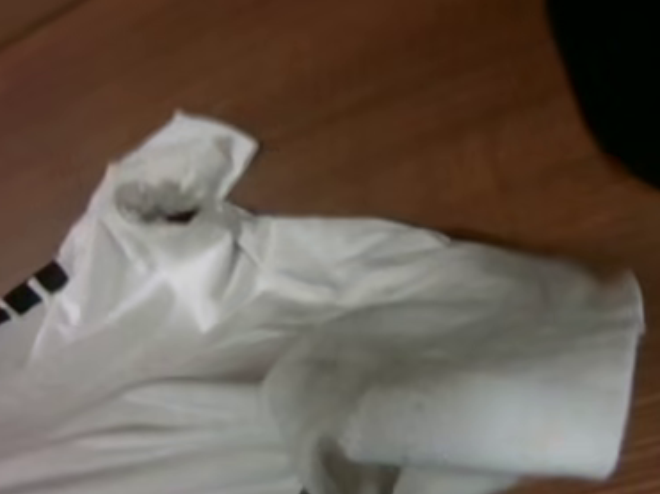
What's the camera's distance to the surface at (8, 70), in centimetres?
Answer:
Roughly 61.5 centimetres.
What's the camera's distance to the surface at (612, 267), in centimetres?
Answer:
Roughly 38.2 centimetres.
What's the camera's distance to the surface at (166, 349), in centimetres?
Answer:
Roughly 46.7 centimetres.
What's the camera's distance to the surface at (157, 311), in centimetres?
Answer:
Roughly 47.9 centimetres.
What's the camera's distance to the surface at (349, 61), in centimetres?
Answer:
Roughly 47.4 centimetres.
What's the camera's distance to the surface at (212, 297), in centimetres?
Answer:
Roughly 46.4 centimetres.
